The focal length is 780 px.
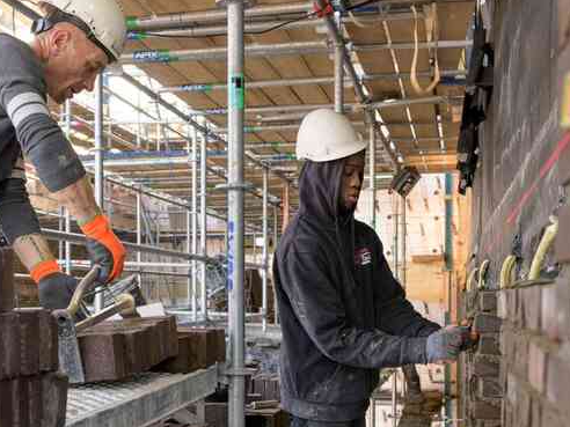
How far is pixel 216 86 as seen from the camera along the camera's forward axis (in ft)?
24.2

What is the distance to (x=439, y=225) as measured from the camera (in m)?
14.0

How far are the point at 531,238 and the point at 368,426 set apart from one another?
9841 mm

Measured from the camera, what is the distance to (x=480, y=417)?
3626 mm

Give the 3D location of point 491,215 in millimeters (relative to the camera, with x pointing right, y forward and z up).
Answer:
(1266, 4817, -14)

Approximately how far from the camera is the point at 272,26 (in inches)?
236

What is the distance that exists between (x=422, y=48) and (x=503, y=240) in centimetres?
312

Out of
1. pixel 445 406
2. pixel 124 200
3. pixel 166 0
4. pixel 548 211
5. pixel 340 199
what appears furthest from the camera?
pixel 124 200

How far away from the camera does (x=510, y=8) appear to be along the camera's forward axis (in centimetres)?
347

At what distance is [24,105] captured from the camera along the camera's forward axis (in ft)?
8.47

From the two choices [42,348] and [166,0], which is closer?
[42,348]

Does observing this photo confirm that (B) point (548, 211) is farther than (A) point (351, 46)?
No

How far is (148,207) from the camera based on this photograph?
1934 centimetres

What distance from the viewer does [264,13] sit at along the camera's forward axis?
5.70 metres

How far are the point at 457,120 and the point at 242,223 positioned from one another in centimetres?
598

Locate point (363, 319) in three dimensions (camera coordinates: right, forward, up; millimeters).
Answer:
(370, 3708, -506)

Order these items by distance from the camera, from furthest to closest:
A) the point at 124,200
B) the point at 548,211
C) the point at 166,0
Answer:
the point at 124,200 > the point at 166,0 > the point at 548,211

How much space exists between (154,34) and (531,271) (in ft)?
14.4

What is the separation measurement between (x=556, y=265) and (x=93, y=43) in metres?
2.07

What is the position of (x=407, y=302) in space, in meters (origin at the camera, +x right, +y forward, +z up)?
(0.62, 4.00, -0.46)

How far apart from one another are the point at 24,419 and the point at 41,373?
17 cm

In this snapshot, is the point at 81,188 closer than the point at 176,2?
Yes

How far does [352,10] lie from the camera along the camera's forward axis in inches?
208
